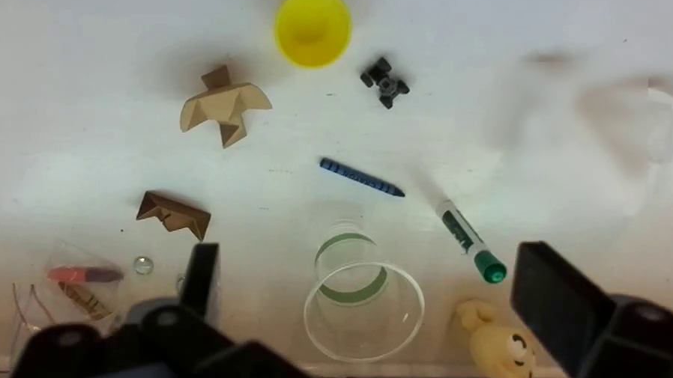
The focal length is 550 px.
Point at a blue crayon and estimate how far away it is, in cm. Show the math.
Pixel: (327, 165)
Opposite edges: (320, 161), (404, 195)
Size in pixels = √((404 - 320)² + (195 - 161)²) = 91 px
Actual size ≈ 8.4 cm
Depth = focal length · actual size / size in pixels = 550 · 8.4 / 91 = 50.8 cm
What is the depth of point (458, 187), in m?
0.505
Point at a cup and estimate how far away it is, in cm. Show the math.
Pixel: (364, 307)
Opposite edges: (314, 264), (402, 348)
Size in pixels = √((402 - 314)² + (348 - 264)²) = 122 px
Actual size ≈ 12.6 cm
Depth = focal length · actual size / size in pixels = 550 · 12.6 / 122 = 56.8 cm
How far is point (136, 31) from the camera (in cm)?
44.7
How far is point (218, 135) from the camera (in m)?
0.480
